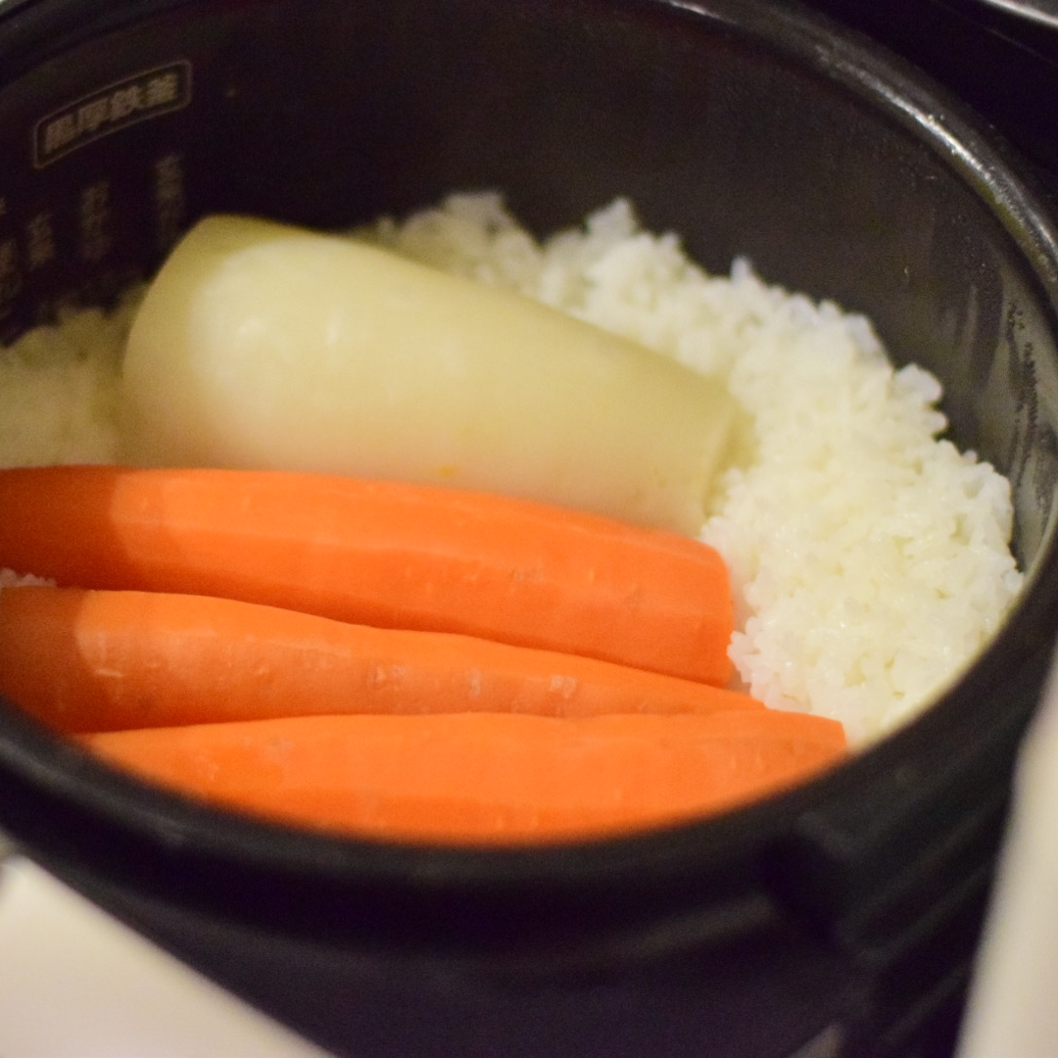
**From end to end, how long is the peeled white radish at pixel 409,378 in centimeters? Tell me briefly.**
Estimated 11.9 centimeters.

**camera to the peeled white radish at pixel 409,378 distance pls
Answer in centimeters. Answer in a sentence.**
The peeled white radish at pixel 409,378 sits about 38.9 centimeters away.

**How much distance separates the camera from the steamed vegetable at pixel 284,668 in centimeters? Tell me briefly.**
Somewhere near 36.4 centimeters.

